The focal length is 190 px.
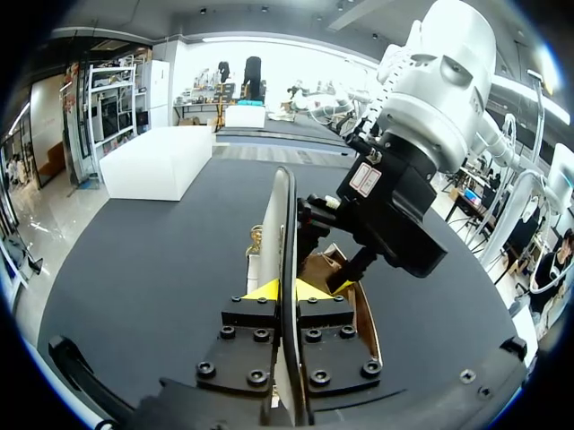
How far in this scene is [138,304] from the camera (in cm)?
23.3

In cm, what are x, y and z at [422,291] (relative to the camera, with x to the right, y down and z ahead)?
(32.2, 18.4, 33.6)

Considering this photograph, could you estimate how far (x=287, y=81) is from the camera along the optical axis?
4.24m

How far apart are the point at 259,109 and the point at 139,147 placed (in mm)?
1216

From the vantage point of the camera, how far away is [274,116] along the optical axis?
1931 millimetres

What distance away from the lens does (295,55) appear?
3806 millimetres

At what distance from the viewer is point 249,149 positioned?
0.95m

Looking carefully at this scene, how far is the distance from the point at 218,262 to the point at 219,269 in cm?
1.8

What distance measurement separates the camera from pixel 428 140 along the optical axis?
114mm

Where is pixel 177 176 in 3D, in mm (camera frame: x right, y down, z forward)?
(-310, -107, 467)

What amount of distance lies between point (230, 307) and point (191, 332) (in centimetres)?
23.9

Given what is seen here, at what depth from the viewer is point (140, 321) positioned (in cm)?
21.0

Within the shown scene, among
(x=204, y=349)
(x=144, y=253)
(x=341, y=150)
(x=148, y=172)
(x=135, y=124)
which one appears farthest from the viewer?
(x=135, y=124)

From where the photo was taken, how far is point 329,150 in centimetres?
131.7

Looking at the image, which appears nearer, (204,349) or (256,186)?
(204,349)

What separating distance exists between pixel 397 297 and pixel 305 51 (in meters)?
5.71

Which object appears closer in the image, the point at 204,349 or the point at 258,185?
the point at 204,349

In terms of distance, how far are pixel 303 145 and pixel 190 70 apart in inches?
209.16

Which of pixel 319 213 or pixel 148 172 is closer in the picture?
pixel 319 213

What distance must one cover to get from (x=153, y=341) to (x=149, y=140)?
0.66 m

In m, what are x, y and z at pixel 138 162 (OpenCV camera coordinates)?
(-0.425, -0.147, 0.408)

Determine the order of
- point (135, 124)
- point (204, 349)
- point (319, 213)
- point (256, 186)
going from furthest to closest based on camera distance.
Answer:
point (135, 124)
point (256, 186)
point (204, 349)
point (319, 213)

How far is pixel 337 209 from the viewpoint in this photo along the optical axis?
17.0 cm
